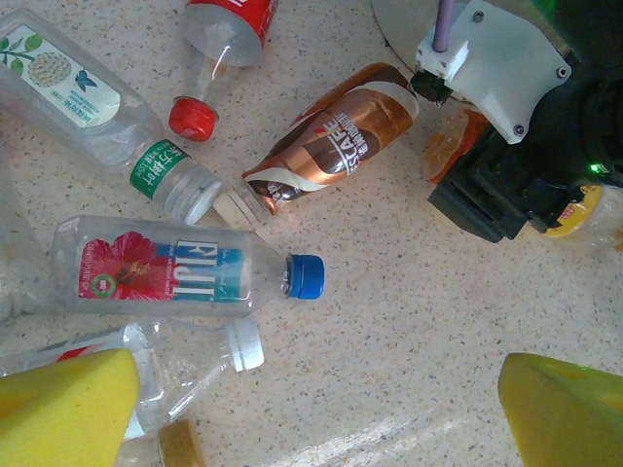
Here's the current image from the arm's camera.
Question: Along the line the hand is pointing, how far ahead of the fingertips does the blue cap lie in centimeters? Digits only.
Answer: 14.3

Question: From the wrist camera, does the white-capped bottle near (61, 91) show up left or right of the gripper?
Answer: left

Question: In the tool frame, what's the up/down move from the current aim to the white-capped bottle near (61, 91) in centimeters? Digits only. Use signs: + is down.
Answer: -4.6

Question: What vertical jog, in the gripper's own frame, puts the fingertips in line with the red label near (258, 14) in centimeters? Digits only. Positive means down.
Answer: -9.0

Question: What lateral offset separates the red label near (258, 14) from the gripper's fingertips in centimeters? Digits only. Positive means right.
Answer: -4.3

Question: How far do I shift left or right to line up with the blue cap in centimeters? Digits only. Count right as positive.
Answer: -0.7

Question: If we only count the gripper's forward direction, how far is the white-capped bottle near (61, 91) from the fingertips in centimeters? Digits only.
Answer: 16.6

